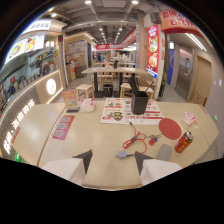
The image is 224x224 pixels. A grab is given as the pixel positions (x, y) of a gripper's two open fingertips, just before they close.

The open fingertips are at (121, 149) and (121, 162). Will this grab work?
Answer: Yes

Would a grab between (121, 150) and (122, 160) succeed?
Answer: Yes

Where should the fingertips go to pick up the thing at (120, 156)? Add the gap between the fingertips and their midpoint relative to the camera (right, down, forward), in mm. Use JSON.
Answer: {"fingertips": [[121, 148], [122, 163]], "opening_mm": 74, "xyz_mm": [40, 180, 333]}

